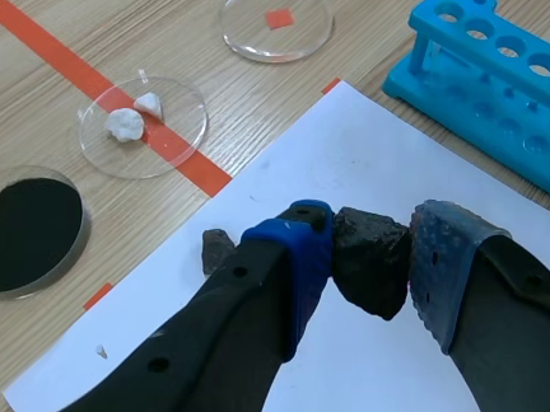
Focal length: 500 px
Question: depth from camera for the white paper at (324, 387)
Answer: Roughly 10.7 inches.

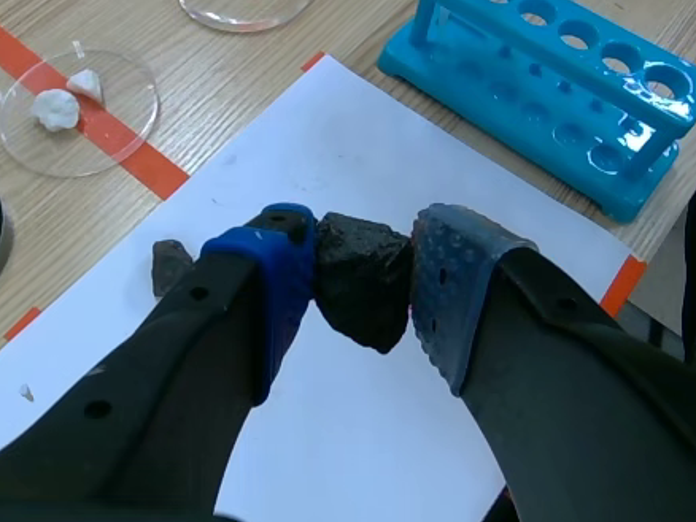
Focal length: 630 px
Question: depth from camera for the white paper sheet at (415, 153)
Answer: Roughly 13.7 inches.

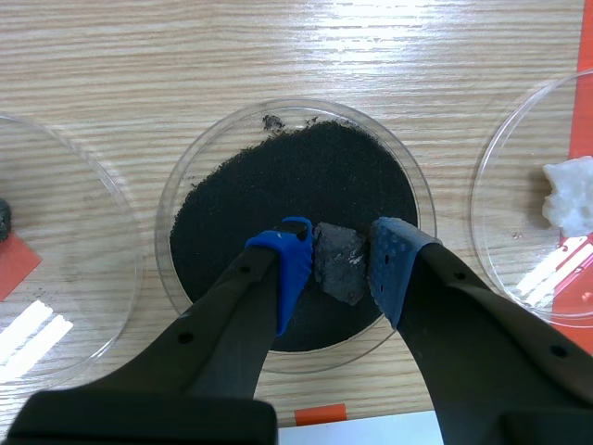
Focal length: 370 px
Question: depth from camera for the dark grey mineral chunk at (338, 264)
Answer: Roughly 5.8 inches.

